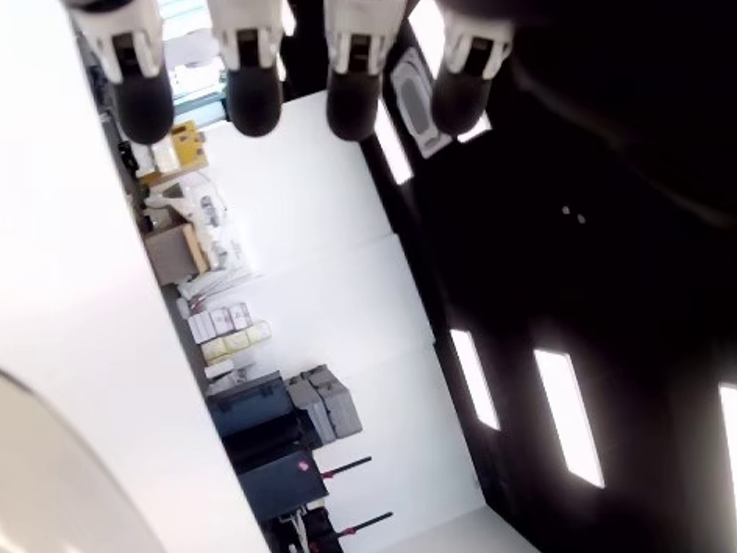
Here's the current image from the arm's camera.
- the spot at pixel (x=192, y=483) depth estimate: 0.4 m.
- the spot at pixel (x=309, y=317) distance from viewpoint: 4.1 m.
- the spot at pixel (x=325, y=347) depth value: 4.1 m.
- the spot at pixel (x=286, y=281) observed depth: 4.1 m.
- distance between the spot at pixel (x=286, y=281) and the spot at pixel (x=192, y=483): 3.7 m.
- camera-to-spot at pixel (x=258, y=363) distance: 4.1 m.
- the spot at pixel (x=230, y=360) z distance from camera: 4.1 m.
